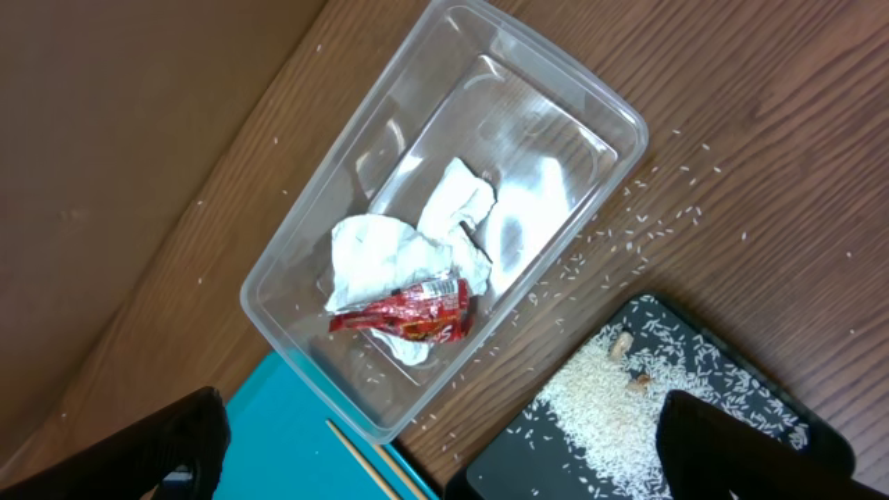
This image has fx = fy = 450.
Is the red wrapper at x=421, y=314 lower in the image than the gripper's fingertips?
No.
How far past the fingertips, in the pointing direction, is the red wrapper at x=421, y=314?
The forward offset of the red wrapper at x=421, y=314 from the gripper's fingertips along the tool axis is 28 cm.
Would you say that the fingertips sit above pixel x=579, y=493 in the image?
Yes.
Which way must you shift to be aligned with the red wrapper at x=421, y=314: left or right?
To line up with the red wrapper at x=421, y=314, the gripper must shift left.
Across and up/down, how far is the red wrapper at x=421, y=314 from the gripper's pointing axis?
The sideways and vertical offset from the gripper's axis to the red wrapper at x=421, y=314 is 2 cm to the left and 16 cm down.
